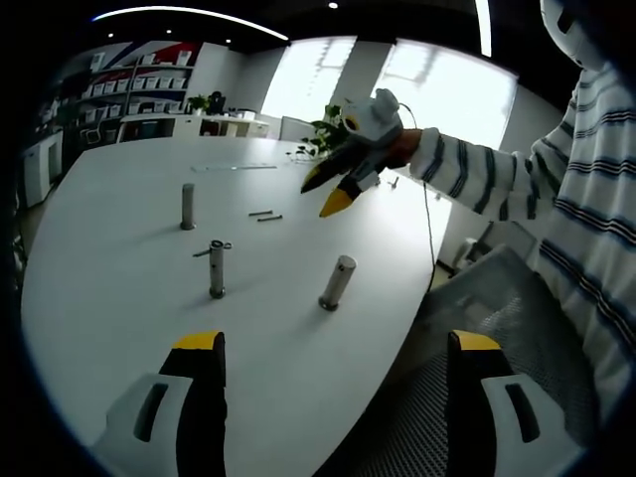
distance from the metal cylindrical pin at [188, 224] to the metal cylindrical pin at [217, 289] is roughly 13.7 centimeters
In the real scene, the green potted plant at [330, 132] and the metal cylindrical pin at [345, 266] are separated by 85.4 centimeters, point to point.
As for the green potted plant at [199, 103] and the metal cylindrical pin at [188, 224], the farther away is the green potted plant.
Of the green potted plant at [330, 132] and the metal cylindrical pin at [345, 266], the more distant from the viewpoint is the green potted plant.
